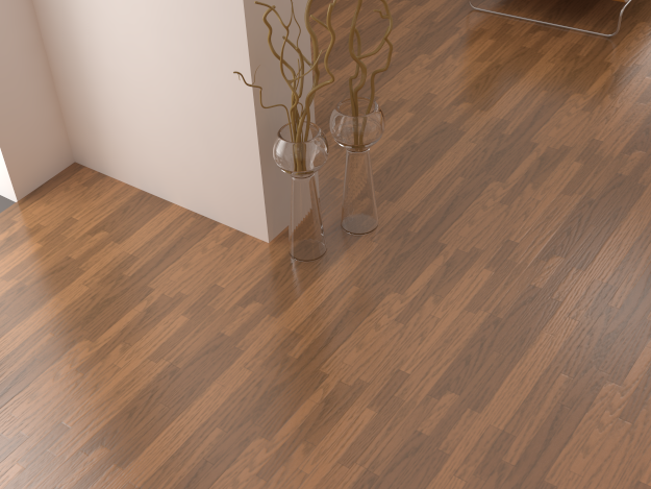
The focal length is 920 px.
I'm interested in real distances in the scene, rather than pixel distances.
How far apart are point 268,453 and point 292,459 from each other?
8cm

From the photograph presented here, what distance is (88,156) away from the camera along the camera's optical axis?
4.08m

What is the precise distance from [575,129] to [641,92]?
0.45 meters

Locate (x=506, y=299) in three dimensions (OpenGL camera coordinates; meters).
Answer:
(0.64, -0.20, -3.35)

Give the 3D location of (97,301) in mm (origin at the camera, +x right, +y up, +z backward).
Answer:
(-861, -216, -3426)

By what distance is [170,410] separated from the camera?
9.86 ft

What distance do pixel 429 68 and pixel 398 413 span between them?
2.21 m

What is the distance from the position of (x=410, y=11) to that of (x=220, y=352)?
105 inches

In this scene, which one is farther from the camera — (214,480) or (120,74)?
(120,74)

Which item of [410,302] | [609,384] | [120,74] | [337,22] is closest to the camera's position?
[609,384]

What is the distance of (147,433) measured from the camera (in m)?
2.93

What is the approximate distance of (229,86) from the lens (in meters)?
3.27

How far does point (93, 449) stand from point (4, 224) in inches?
53.0

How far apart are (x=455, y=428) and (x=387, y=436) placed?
21 centimetres

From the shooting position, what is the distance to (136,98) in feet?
11.9

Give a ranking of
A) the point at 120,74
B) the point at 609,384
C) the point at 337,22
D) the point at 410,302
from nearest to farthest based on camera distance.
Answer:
the point at 609,384 → the point at 410,302 → the point at 120,74 → the point at 337,22

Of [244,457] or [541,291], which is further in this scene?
[541,291]

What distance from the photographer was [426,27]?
196 inches

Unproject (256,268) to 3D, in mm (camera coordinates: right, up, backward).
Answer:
(-265, -92, -3536)

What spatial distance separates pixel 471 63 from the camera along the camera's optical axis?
4.66 metres

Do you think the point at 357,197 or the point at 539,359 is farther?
the point at 357,197

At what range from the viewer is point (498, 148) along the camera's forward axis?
4.08m

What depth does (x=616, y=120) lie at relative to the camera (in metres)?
4.20
